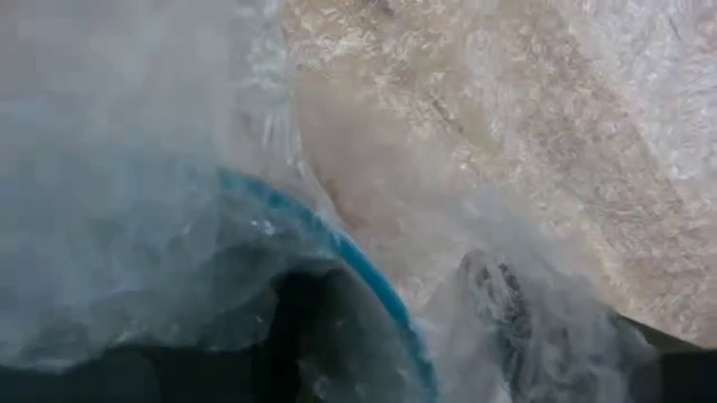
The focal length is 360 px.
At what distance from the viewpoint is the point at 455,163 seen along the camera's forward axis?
0.486 ft

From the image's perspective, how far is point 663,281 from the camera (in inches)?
6.17

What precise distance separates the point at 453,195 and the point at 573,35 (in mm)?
80

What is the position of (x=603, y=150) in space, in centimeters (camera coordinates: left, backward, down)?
(-10.3, -15.2, -2.2)

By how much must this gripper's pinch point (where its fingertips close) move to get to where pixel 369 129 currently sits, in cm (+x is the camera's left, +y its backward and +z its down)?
(0.6, -3.5, -4.8)

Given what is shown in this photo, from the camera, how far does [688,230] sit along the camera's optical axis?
0.507 ft

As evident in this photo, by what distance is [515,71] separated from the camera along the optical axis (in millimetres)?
146

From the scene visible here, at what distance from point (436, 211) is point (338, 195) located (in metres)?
0.04

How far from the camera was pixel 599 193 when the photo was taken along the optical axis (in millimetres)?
153

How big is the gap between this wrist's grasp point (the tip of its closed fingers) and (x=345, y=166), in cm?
5.1

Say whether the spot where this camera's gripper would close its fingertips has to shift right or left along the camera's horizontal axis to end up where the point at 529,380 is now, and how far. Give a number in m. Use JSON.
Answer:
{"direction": "right", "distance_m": 0.026}

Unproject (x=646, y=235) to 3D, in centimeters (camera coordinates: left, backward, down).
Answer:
(-12.4, -15.5, 1.4)

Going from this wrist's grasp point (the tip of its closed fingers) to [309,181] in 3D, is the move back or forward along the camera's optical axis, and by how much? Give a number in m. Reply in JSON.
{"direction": "forward", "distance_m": 0.037}

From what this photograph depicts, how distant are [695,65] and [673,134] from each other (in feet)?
0.10

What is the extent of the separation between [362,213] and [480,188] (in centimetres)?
5.0

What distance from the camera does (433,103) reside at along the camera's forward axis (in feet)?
0.47

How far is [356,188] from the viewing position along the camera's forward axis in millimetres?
146

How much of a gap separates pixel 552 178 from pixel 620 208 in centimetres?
3.3

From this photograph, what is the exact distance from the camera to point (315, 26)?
0.14 meters

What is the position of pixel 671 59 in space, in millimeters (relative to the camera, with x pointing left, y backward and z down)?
(-129, -148, -59)

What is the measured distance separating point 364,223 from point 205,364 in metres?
0.11

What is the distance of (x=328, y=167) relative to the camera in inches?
5.73
